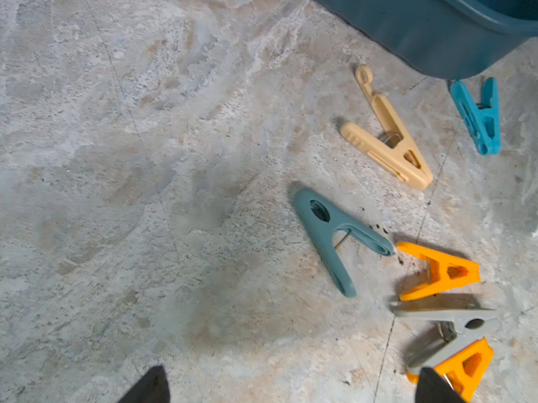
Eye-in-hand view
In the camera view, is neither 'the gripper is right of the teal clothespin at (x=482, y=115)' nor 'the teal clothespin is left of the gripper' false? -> No.
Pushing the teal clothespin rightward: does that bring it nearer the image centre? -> No.
